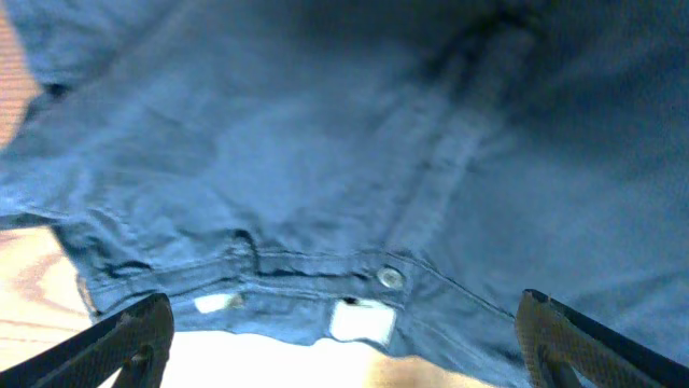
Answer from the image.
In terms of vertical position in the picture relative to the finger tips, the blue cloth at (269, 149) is further up.
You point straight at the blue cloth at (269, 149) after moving 44 millimetres to the left and 8 millimetres up.
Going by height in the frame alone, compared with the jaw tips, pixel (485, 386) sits lower.
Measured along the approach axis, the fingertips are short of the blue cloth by 129 millimetres.
